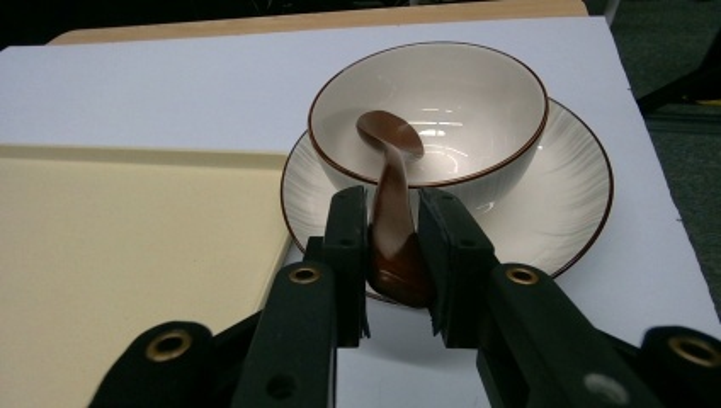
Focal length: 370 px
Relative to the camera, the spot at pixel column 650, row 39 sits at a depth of 141 centimeters.
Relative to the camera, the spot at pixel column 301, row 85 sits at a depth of 35 centimeters.
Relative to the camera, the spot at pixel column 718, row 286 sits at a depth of 79 centimeters.
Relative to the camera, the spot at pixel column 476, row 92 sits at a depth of 21 centimeters.
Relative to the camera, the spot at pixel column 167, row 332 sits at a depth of 6 centimeters.
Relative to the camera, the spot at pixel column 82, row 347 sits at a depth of 21 centimeters.
